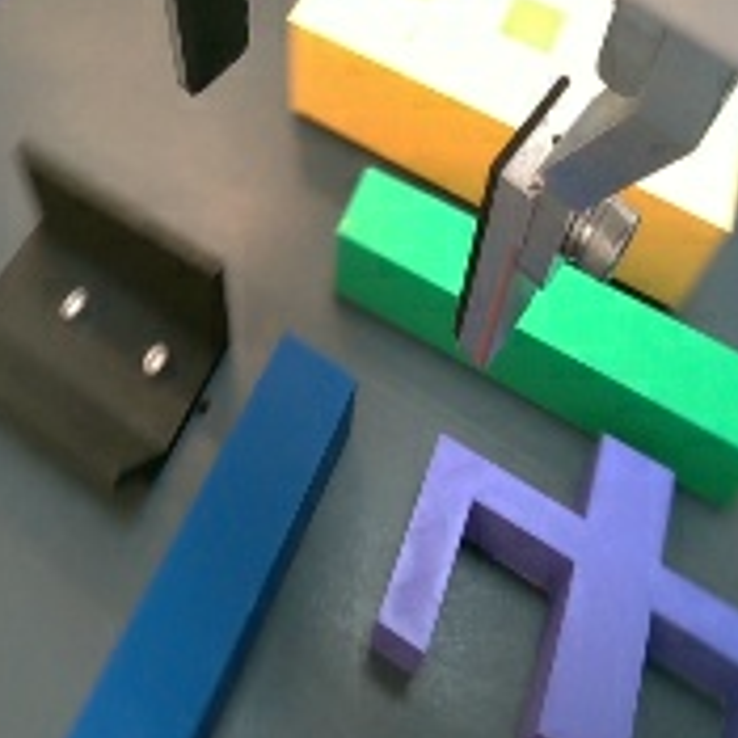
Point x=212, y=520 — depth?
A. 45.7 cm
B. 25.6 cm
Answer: B.
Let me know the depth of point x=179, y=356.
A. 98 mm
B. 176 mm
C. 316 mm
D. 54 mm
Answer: C.
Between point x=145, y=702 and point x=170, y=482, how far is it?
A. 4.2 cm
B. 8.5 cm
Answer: B.
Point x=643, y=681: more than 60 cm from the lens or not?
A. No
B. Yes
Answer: A.
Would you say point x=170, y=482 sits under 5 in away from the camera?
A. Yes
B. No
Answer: B.
